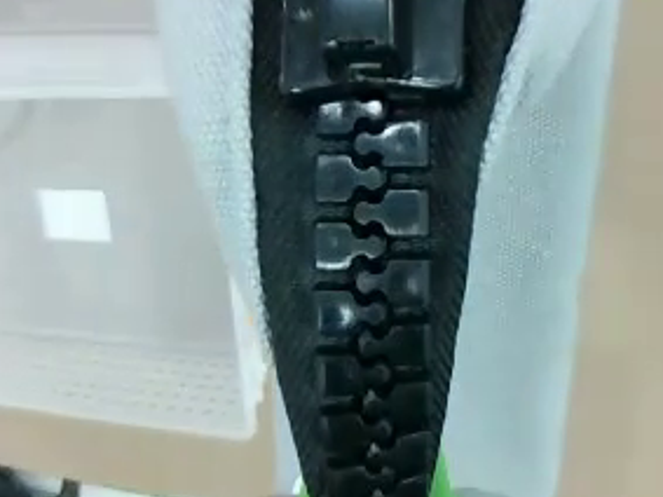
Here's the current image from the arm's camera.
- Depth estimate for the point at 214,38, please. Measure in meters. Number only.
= 0.100
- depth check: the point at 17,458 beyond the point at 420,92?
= yes
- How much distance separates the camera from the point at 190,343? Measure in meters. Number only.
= 0.565
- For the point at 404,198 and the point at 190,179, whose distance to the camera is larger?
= point at 190,179
